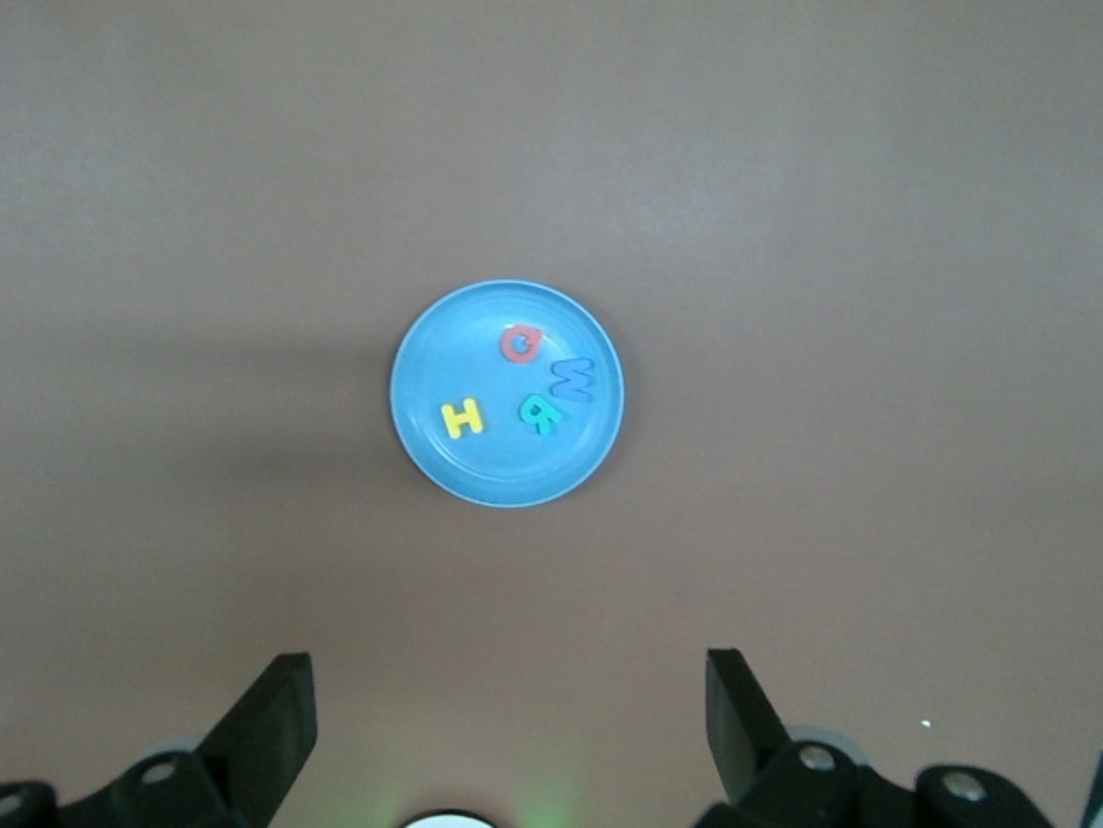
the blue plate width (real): 20.0 cm
